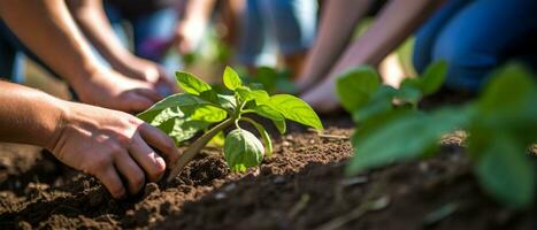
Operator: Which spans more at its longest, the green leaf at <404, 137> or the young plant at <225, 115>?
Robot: The young plant.
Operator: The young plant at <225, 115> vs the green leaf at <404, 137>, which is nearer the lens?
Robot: The green leaf.
